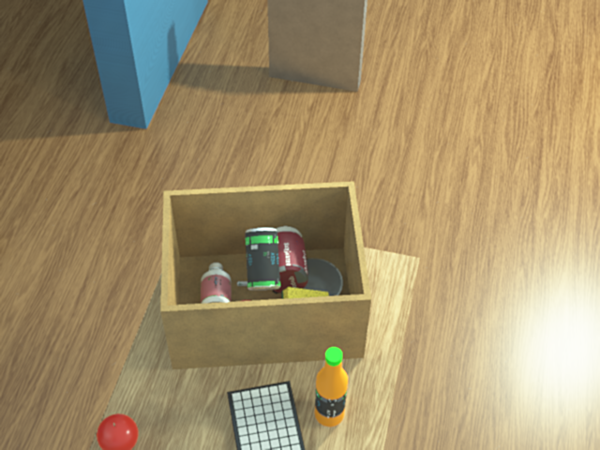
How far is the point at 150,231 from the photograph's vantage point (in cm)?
303.5

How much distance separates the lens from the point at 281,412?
5.822 ft

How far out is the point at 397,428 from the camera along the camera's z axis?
2.588 meters

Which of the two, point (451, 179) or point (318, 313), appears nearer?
point (318, 313)

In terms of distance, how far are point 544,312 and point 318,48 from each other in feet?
4.204

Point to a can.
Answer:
(262, 259)

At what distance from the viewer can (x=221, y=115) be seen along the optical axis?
3.384m

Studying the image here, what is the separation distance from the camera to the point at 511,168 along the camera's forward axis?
3.230m

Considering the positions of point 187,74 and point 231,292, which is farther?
point 187,74

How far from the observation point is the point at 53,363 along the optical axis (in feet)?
8.900

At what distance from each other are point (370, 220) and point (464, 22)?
115.8cm

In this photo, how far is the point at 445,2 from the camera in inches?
150.66

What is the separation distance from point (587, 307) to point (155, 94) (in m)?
1.720

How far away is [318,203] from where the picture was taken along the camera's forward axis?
1.918 m

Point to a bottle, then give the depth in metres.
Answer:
(216, 285), 1.883 metres

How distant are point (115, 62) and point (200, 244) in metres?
1.325

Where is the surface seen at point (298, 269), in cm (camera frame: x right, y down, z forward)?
(-0.3, 9.2, 184.8)

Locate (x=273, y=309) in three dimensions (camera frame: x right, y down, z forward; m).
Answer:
(-0.051, 0.162, 1.705)

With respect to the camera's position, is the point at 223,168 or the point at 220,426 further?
the point at 223,168
